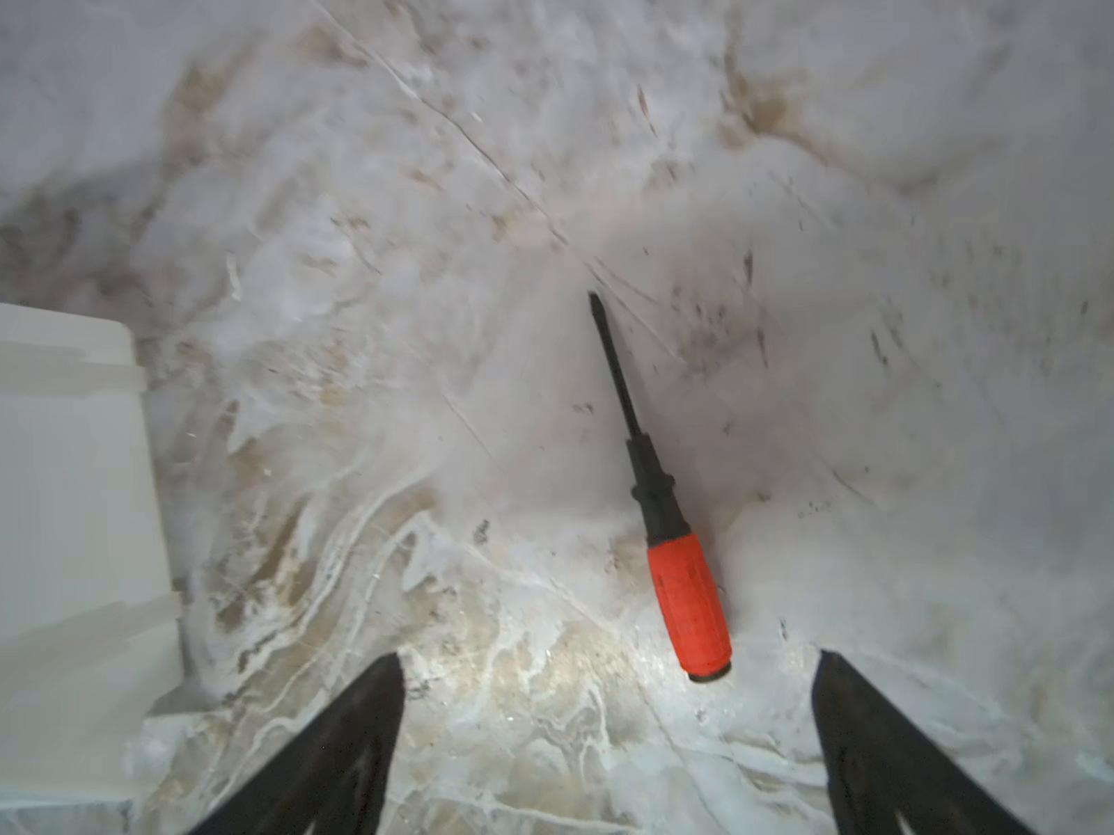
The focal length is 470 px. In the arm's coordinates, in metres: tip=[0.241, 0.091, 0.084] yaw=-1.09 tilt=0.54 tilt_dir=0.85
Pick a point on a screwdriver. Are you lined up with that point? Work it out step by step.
Screwdriver: pixel (652, 486)
Going straight down, the gripper lands at: (647, 571)
Offset right in the picture ≈ 0.003 m
Offset up in the picture ≈ 0.029 m
Picture right, in the arm's axes = (cos(yaw), sin(yaw)) = (cos(-1.09), sin(-1.09)) = (0.462, -0.887)
Picture up, in the arm's axes = (-sin(yaw), cos(yaw)) = (0.887, 0.462)
Move = offset right × picture right + offset up × picture up = 0.003 × (0.462, -0.887) + 0.029 × (0.887, 0.462) = (0.027, 0.011) m
Target = tip + move = (0.241, 0.091) + (0.027, 0.011) = (0.268, 0.102) m
Distance to move = √(0.027² + 0.011²) = 0.029 m
Lined up (within 0.02 m)? 0.029 ≥ 0.02, so no
